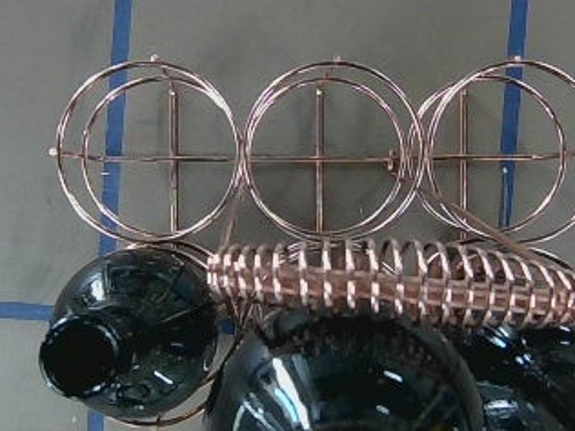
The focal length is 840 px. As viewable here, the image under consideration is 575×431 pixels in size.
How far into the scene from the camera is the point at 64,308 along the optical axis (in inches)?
13.92

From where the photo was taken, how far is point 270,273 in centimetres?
23.1

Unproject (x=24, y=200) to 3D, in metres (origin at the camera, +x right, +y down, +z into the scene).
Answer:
(-0.159, -0.009, 0.511)

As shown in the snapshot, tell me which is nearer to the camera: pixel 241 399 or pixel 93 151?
pixel 241 399

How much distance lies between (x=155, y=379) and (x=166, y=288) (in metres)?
0.037

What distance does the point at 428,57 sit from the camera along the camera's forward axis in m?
0.507

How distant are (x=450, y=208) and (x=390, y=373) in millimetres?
309

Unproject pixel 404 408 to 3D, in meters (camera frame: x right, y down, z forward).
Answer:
(0.028, 0.046, 0.198)

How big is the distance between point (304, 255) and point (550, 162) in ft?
1.042

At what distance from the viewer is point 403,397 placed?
0.201 meters

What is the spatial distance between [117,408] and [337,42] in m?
0.262

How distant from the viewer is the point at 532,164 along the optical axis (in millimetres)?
512

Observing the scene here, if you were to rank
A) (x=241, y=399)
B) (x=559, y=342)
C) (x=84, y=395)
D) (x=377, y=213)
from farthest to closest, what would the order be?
(x=377, y=213) → (x=559, y=342) → (x=84, y=395) → (x=241, y=399)

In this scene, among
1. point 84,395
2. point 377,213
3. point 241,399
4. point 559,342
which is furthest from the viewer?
point 377,213

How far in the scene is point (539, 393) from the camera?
1.031 feet

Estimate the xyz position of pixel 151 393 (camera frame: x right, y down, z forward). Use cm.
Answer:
(-5.5, 7.3, 34.5)

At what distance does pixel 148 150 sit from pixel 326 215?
0.115 m

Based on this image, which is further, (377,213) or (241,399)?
(377,213)

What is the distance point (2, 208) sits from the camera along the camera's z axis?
511mm

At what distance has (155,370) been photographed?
334 millimetres

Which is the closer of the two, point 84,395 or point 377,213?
point 84,395

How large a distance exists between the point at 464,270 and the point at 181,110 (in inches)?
11.90

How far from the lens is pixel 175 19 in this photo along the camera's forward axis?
0.506m
